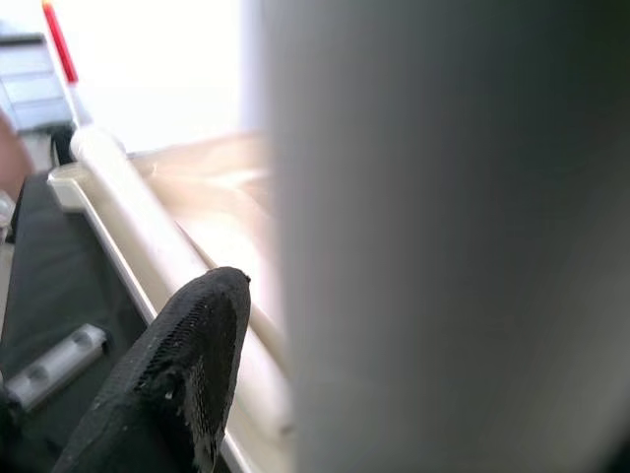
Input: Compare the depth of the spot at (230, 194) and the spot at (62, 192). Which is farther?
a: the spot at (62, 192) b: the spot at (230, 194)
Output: a: the spot at (62, 192)
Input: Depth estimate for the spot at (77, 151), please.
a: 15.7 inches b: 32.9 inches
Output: a: 15.7 inches
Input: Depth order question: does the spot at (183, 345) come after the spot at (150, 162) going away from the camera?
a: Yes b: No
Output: b: No
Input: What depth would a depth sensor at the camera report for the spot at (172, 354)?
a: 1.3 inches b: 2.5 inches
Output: b: 2.5 inches
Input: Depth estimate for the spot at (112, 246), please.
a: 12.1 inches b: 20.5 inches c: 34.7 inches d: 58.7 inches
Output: a: 12.1 inches
